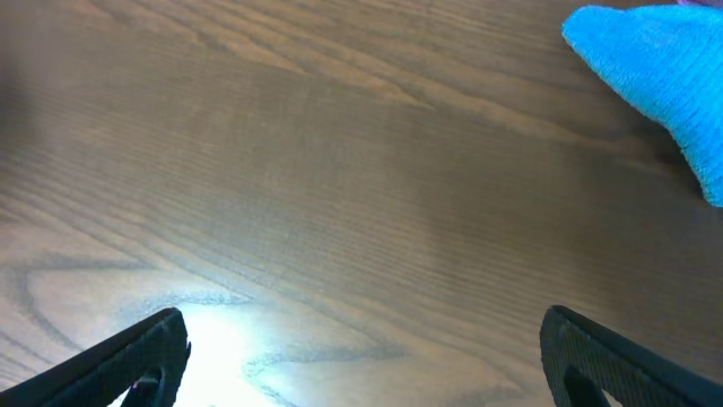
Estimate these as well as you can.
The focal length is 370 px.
The distance from the fingertips to the cloth at column 649, row 46 is 30.1 centimeters.
